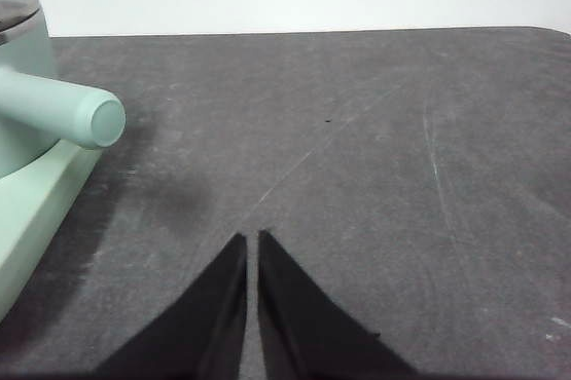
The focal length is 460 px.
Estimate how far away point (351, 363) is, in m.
0.068
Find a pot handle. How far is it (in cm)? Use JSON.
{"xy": [84, 115], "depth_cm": 23.2}
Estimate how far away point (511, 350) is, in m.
0.242
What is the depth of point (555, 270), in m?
0.288
